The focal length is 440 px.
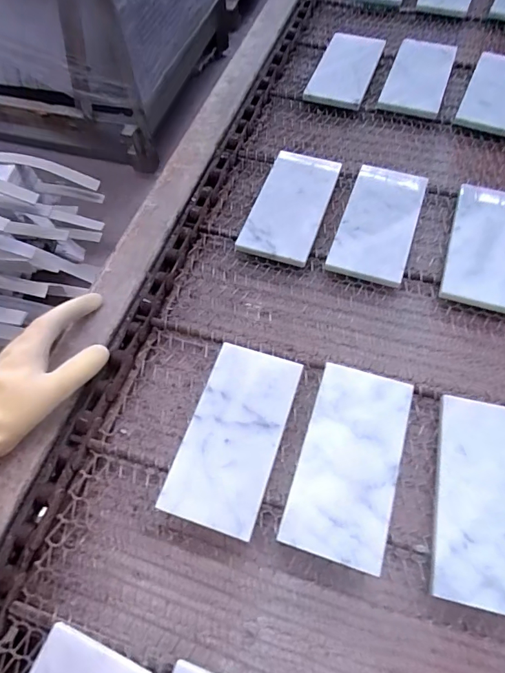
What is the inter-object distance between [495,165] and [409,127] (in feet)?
0.403

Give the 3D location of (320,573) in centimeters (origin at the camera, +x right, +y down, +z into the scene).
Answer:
(5.3, 18.3, 33.8)

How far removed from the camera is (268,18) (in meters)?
0.736

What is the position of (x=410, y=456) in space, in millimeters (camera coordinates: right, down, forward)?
(138, 105, 383)

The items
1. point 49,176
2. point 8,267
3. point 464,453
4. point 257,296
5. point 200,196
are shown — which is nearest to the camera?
point 464,453

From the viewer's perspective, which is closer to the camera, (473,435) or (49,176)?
(473,435)

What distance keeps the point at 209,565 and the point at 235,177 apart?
1.413 feet

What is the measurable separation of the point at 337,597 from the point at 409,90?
0.642 m

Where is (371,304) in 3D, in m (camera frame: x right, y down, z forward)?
(0.122, -0.033, 0.450)

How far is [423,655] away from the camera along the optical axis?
316 millimetres

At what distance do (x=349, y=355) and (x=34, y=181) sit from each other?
1.178m

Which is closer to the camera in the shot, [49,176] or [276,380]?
[276,380]

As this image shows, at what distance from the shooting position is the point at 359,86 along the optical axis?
0.628 metres

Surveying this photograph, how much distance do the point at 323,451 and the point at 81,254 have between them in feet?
3.645

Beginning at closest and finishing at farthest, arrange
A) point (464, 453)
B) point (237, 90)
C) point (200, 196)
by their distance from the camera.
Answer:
1. point (464, 453)
2. point (200, 196)
3. point (237, 90)

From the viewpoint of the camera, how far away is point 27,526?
0.349m

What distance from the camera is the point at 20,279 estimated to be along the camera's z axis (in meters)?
1.043

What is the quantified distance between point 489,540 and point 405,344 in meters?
0.176

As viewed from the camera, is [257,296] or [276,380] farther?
[257,296]

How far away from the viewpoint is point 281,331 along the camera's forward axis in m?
0.447

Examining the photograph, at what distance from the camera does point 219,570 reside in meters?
0.344

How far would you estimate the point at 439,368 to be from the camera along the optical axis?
0.414 metres

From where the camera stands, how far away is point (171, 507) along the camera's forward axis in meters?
0.344
